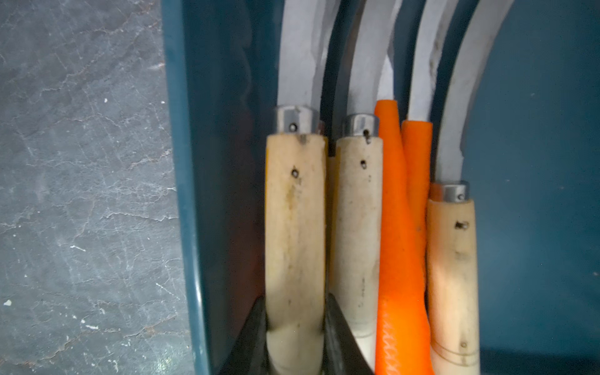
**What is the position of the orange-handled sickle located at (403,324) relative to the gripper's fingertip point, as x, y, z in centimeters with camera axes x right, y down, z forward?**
(5.2, 1.2, 0.7)

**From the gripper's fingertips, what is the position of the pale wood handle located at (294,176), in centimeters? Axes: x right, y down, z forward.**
(-0.1, -5.4, -2.8)

